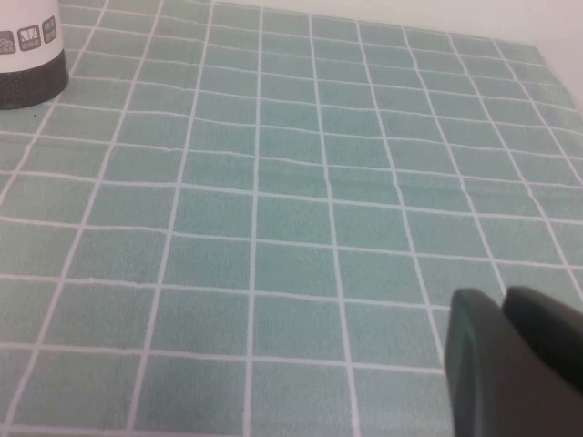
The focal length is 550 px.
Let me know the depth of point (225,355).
The camera is 28.2 centimetres from point (225,355).

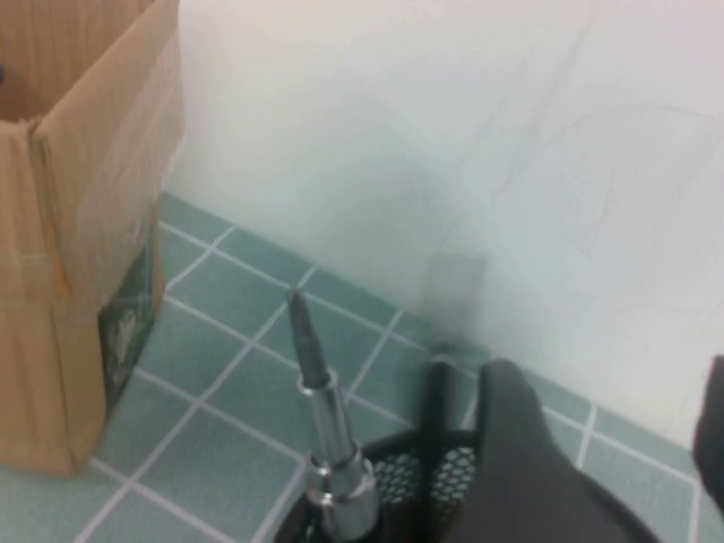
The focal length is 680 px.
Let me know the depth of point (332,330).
The camera is 50.8 centimetres from point (332,330).

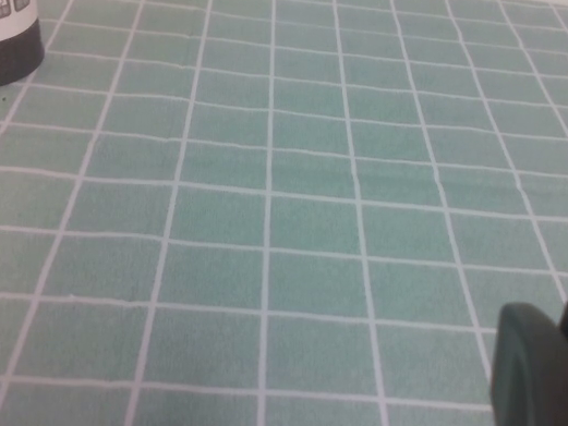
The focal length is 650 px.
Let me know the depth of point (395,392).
The camera is 29.0 centimetres from point (395,392).

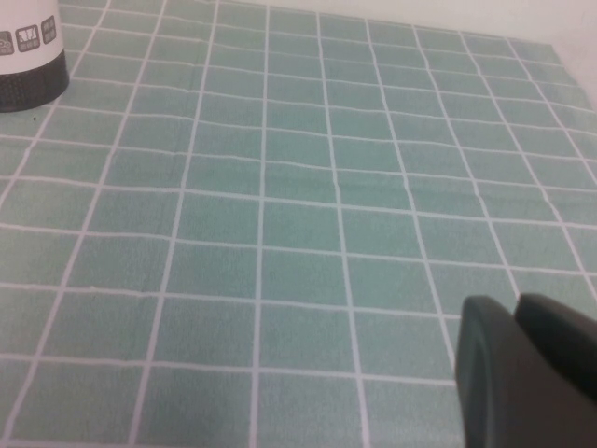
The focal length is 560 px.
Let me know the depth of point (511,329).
The camera is 9.8 centimetres from point (511,329).

